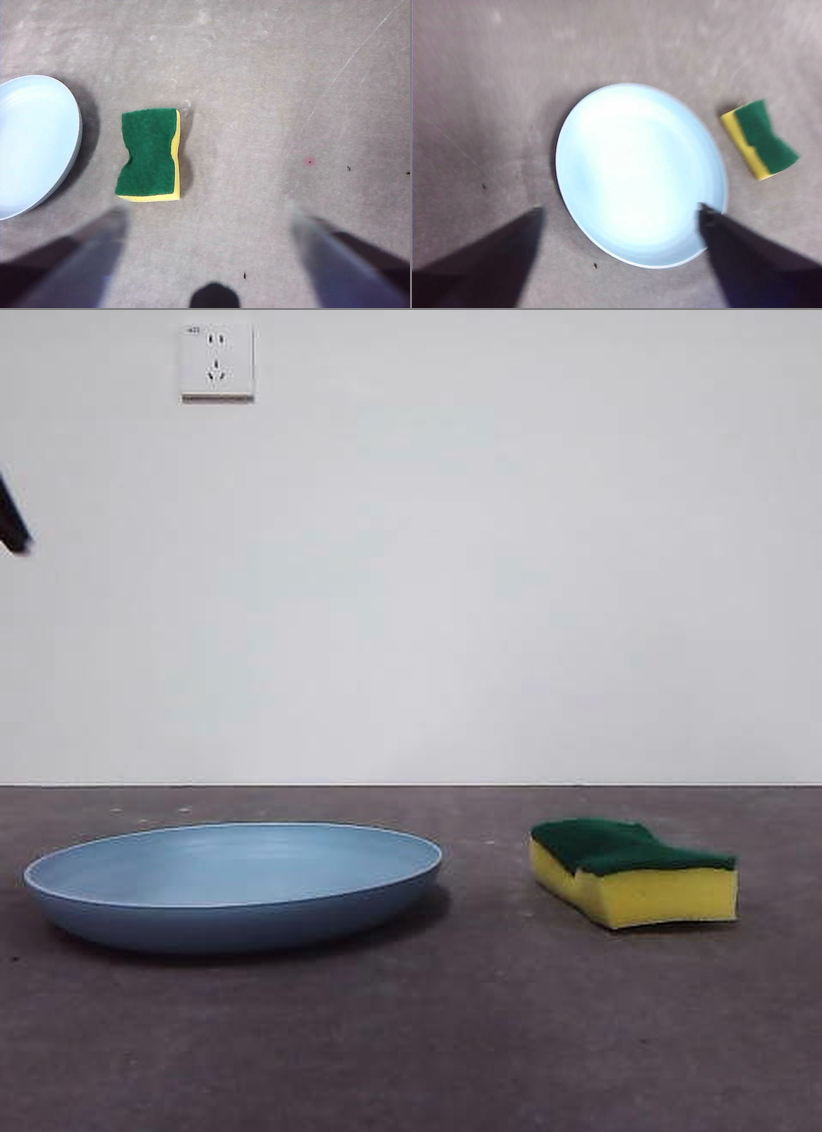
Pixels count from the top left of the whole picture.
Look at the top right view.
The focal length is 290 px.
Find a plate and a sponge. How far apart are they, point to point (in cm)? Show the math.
Plate: at (638, 173), depth ≈ 32.8 cm
Sponge: at (762, 138), depth ≈ 40.0 cm
Offset in the image plane ≈ 17.8 cm
Depth offset = 40.0 - 32.8 = 7.2 cm
Total distance = √(offset in the image plane² + depth offset²) = √(17.8² + 7.2²) = 19.2 cm
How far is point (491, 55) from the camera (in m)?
0.315
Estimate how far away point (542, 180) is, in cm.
28.8
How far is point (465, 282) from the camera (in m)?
0.076
